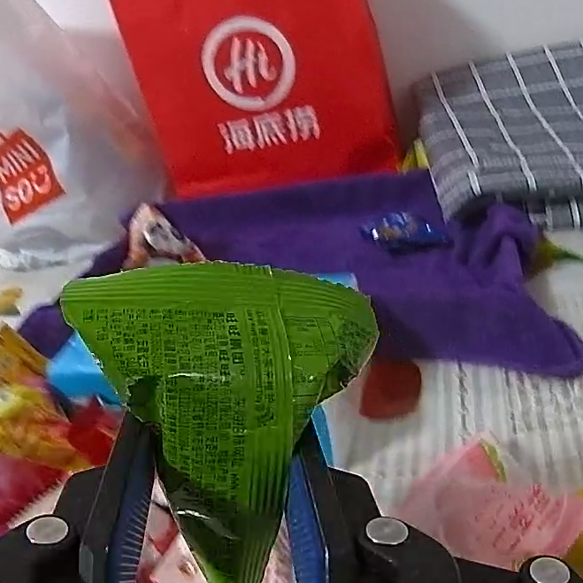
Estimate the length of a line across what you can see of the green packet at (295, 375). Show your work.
Real span ≈ 5.0 cm
Opposite edges: (161, 448), (377, 332)
Span in pixels = √((377 − 161)² + (448 − 332)²) = 245 px
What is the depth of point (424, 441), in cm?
23.8
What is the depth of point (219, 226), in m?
0.523
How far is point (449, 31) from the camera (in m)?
0.482
